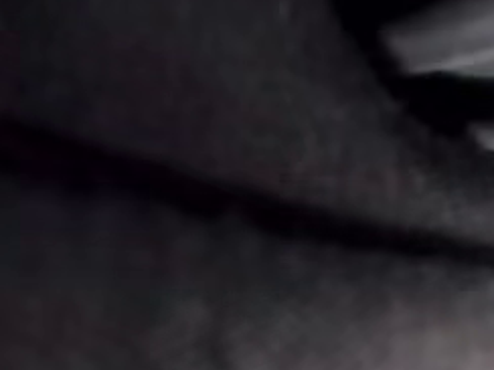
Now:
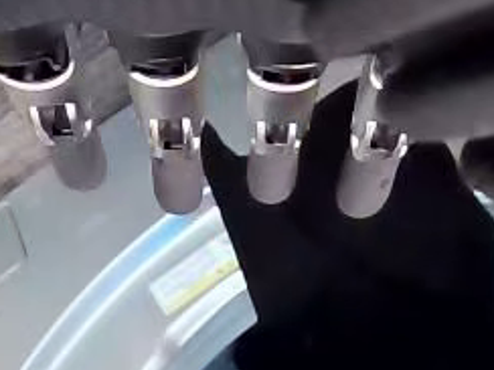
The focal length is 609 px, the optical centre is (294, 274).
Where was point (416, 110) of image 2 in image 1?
on the gripper
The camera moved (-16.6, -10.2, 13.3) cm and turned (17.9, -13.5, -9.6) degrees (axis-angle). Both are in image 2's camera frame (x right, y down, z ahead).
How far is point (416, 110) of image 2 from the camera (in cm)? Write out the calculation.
Match in image 1: it moves with the camera, so can't triangulate
Depth by eye ≈ 7.6 cm
